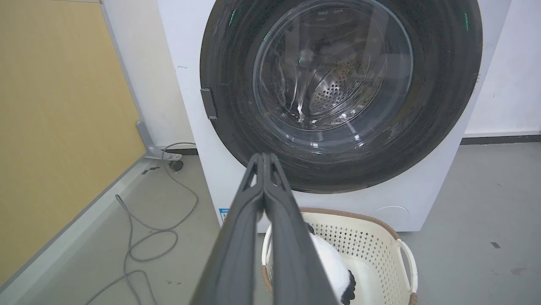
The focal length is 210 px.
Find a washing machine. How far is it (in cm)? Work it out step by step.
Pixel: (329, 83)
Edge pixels: (188, 115), (470, 115)
Size in the image = 470 - 188 = 282 px
Physical size ≈ 60.1 cm
Depth = focal length · physical size / size in the image = 210 · 60.1 / 282 = 44.8 cm
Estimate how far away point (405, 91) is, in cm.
41.3
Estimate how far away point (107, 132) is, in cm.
86.4
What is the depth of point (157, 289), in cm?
56.3
